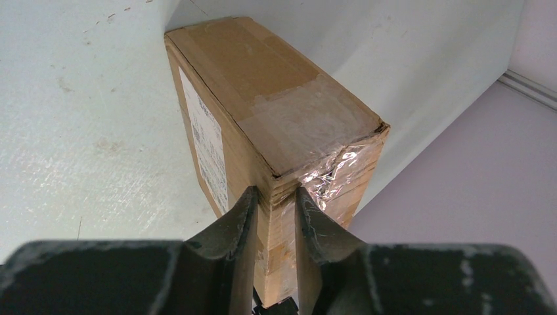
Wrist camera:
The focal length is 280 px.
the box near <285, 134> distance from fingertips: 1.2in
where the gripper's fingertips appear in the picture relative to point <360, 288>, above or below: above
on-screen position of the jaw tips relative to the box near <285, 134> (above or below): below
